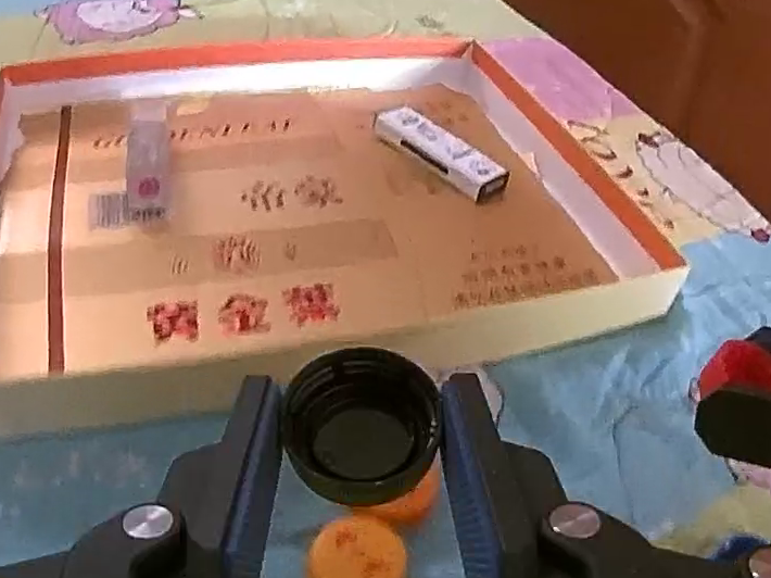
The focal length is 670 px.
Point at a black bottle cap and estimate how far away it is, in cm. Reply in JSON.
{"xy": [361, 421], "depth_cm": 12.6}
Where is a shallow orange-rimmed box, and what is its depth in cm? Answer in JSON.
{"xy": [41, 347], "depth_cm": 23.0}
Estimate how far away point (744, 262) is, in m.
0.335
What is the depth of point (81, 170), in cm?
31.4
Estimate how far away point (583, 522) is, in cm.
7.8
